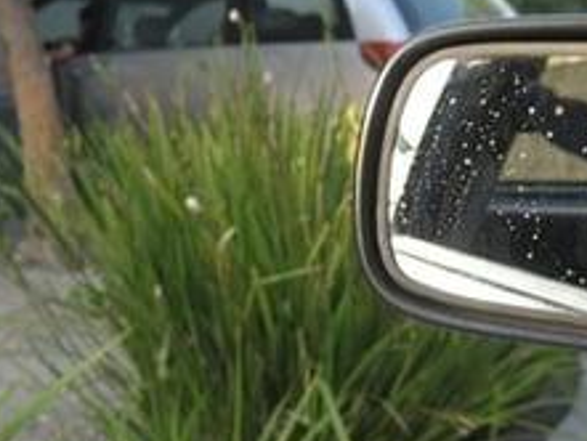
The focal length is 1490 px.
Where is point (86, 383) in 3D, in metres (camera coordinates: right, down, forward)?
(-0.55, 0.43, 4.02)

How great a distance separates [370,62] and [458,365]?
3977 mm

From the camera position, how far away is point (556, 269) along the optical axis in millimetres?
1564

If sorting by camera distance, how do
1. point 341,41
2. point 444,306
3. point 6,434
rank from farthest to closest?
point 341,41 > point 6,434 > point 444,306

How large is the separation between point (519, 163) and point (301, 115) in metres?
2.71

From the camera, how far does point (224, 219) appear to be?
3.83 metres

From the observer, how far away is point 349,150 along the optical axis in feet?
13.8

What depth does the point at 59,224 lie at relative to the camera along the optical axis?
425 cm

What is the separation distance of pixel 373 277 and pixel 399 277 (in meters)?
0.03

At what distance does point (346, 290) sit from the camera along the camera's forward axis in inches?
147

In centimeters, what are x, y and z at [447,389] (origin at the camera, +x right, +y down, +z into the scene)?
(40, 43, 386)

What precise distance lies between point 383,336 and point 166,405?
566mm

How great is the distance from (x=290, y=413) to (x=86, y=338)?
82cm

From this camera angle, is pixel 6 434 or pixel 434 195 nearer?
pixel 434 195

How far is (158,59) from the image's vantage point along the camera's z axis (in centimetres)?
920

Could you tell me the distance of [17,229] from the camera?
837 cm

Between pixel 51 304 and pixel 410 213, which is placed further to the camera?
pixel 51 304

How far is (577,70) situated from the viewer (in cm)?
161

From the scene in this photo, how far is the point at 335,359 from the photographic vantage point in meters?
3.71

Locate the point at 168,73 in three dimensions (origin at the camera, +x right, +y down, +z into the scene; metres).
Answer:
(-0.75, -0.89, 8.98)

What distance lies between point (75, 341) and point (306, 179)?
83 centimetres

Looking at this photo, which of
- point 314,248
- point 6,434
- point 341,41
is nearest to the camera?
point 6,434

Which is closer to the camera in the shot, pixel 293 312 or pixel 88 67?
pixel 293 312
